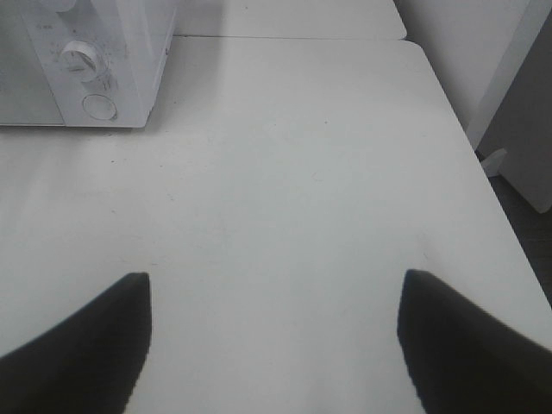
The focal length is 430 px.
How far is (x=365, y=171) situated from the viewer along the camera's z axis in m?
0.51

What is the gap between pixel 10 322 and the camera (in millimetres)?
369

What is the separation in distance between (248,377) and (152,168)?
0.846 feet

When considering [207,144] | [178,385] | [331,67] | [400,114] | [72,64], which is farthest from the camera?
[331,67]

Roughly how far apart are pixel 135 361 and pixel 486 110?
1.923 ft

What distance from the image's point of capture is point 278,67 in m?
0.64

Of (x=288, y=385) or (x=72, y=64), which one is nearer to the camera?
(x=288, y=385)

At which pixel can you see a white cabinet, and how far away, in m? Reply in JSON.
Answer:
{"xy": [108, 65], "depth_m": 0.448}

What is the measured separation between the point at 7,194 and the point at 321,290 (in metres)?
0.34

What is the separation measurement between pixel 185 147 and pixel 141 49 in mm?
118

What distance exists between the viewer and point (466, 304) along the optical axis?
0.10 meters

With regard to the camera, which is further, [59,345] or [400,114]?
[400,114]

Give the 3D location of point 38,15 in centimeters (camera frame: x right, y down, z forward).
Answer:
(-22.3, -16.4, 40.9)

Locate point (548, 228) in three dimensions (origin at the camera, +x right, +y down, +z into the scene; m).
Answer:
(0.827, 0.116, 1.318)

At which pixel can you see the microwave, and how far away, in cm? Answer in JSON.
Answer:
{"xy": [129, 52], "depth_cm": 44.4}

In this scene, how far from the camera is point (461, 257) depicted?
42.9 centimetres

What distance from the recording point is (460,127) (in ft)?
1.86

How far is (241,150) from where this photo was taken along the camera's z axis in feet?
1.70

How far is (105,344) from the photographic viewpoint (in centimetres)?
8.9
